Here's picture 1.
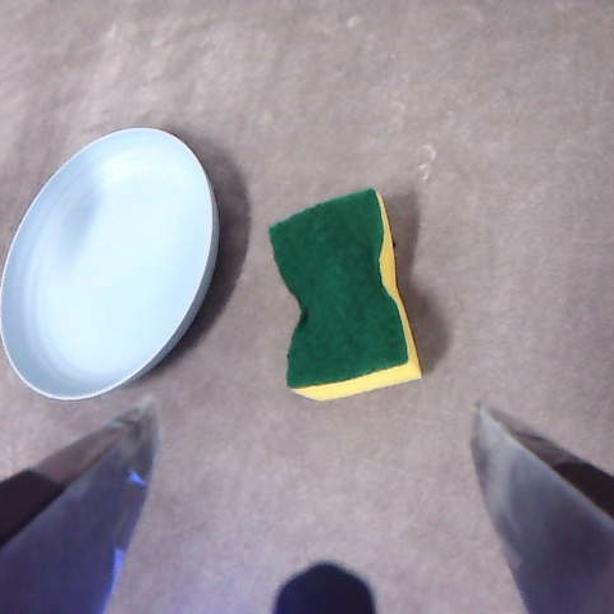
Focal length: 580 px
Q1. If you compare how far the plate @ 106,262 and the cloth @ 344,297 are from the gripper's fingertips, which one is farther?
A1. plate

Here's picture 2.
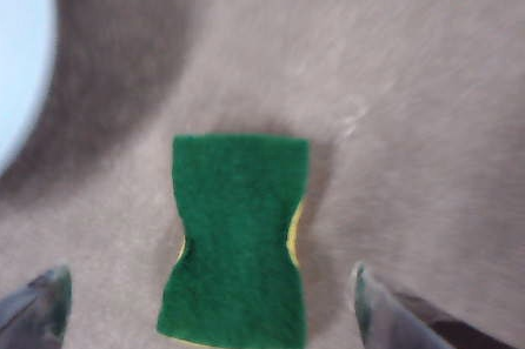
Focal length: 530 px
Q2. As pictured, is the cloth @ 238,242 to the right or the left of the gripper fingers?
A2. right

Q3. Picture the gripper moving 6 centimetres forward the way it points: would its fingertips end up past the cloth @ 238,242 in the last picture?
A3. no

